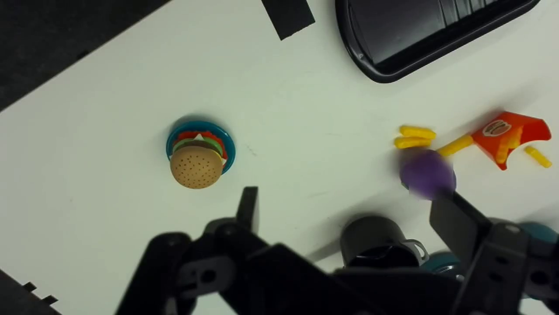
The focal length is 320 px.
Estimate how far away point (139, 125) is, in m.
0.46
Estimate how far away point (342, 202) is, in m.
0.55
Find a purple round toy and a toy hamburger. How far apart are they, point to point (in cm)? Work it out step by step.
Purple round toy: pixel (428, 176), depth ≈ 46.5 cm
Toy hamburger: pixel (201, 147), depth ≈ 42.3 cm
Offset across the image ≈ 32.2 cm
Depth offset = 46.5 − 42.3 = 4.2 cm
Total distance = √(offset across the image² + depth offset²) = √(32.2² + 4.2²) = 32.5 cm
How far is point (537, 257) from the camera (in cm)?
11.1
